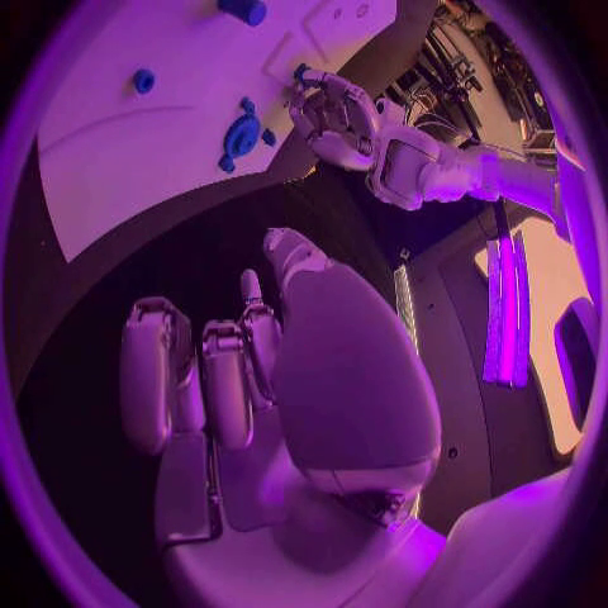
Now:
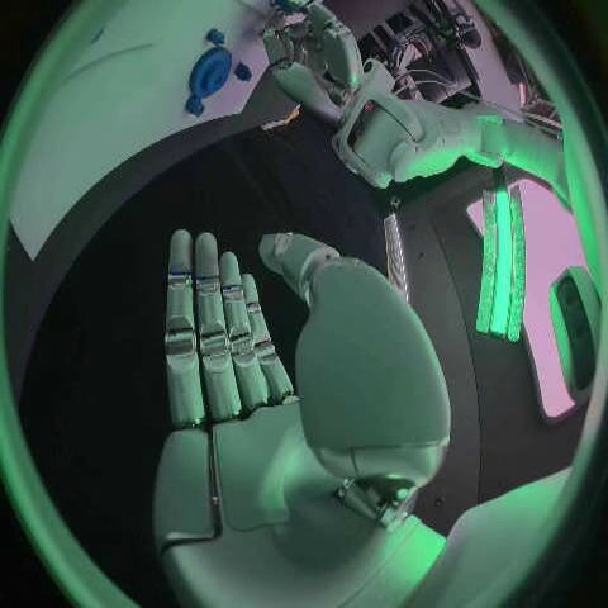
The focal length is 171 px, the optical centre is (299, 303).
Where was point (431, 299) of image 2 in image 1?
[441, 350]
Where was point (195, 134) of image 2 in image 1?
[226, 187]
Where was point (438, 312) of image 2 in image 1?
[448, 363]
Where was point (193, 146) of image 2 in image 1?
[223, 196]
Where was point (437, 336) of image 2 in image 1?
[447, 387]
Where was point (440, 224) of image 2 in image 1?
[449, 275]
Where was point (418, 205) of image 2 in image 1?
[428, 257]
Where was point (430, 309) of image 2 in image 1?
[439, 361]
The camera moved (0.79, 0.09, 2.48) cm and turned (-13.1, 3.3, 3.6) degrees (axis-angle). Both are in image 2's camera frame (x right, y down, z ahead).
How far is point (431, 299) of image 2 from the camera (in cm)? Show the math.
Same point in image 1: (441, 350)
Lens distortion: too large to triangulate
Estimated depth ≈ 141.0 cm
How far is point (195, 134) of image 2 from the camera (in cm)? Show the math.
Same point in image 1: (226, 187)
Lens distortion: too large to triangulate
Estimated depth ≈ 21.4 cm
